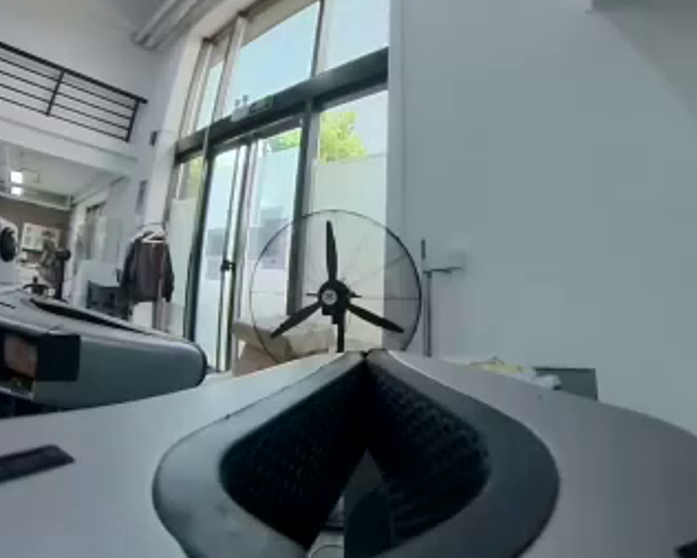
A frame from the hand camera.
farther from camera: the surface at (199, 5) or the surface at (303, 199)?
the surface at (199, 5)
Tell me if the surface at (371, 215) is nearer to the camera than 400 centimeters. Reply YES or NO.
YES
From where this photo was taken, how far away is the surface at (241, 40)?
320 centimeters
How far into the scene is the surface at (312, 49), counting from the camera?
244 centimeters
